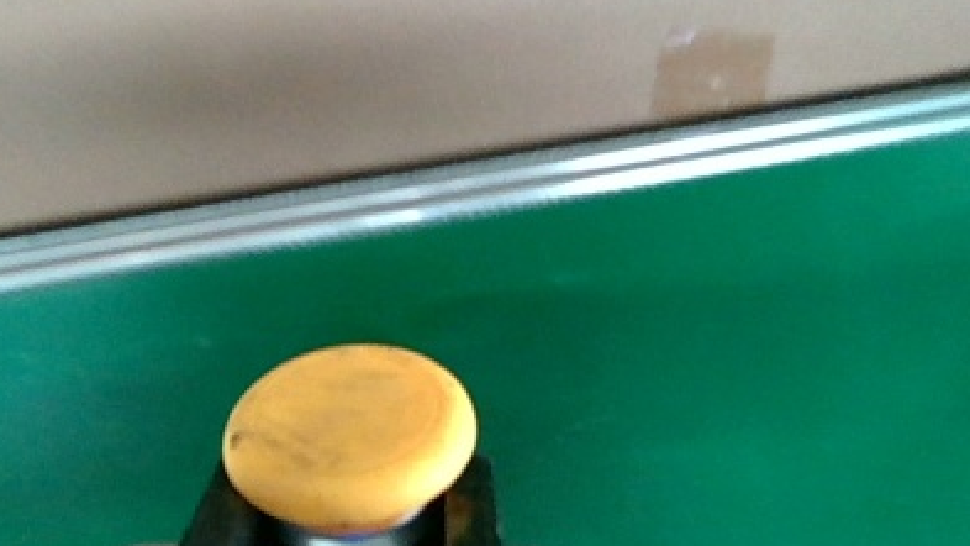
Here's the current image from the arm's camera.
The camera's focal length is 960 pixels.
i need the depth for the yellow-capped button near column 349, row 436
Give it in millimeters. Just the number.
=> 140
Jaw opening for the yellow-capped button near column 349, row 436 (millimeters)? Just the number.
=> 37
